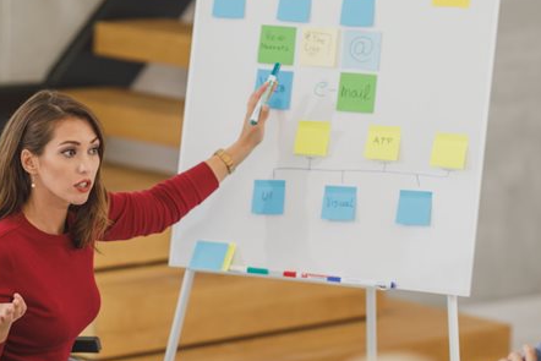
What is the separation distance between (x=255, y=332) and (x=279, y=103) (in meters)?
2.27

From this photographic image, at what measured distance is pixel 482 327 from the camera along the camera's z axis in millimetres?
9948

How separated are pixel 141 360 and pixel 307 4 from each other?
191cm

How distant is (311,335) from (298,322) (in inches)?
2.8

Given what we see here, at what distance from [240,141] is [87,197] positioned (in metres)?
0.96

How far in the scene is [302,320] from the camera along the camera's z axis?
32.0ft

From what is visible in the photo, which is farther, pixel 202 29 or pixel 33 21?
pixel 33 21

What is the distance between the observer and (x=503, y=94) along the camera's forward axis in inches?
472

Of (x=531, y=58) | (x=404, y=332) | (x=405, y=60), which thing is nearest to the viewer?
(x=405, y=60)

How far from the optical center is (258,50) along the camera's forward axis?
7.36 meters

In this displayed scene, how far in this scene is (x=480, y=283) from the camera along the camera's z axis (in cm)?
1210

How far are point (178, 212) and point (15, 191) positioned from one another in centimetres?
85

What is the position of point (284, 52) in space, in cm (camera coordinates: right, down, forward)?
(3, -31, 732)

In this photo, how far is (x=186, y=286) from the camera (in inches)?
293

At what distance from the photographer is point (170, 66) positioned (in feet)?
36.9

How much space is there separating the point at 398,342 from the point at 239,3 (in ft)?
8.08

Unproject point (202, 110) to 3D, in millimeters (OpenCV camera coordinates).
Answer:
(-164, -169, 7425)

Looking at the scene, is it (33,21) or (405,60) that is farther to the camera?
(33,21)

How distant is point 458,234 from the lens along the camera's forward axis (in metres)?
7.16

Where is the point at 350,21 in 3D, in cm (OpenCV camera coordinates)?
(19, -37, 725)

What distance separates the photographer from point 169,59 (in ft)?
34.7

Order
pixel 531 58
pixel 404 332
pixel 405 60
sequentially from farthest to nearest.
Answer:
pixel 531 58 → pixel 404 332 → pixel 405 60
